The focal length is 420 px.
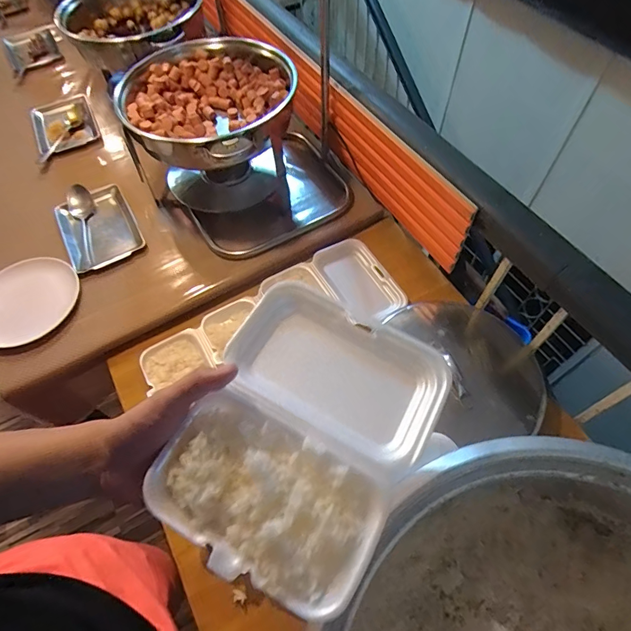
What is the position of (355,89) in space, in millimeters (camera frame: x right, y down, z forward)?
(71, -407, 751)

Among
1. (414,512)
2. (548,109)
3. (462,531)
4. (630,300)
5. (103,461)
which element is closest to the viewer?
(103,461)

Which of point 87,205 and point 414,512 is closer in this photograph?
point 414,512

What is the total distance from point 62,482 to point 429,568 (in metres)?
0.37

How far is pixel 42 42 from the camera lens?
3.287ft

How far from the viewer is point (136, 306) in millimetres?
739

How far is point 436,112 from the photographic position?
2281mm

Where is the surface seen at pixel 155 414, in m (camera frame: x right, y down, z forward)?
(-0.120, 0.075, 0.315)

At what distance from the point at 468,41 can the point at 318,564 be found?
7.730ft

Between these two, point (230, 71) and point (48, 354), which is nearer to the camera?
point (48, 354)

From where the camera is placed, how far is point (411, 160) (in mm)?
771

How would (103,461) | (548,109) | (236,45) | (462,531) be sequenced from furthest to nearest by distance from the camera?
1. (548,109)
2. (236,45)
3. (462,531)
4. (103,461)

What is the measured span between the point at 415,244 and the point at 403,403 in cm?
52.9

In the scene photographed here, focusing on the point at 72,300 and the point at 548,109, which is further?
the point at 548,109

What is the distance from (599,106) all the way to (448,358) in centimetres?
165.8

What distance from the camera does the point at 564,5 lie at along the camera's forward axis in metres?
1.61

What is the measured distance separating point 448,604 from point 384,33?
259.8cm

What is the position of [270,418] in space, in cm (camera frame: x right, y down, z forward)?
(-3.6, 8.2, 33.2)

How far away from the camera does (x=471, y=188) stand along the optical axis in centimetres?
59.8

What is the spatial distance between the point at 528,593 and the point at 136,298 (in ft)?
2.29

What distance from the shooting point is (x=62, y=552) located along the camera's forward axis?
0.52m

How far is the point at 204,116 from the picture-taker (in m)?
0.78

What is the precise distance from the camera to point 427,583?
0.44 m
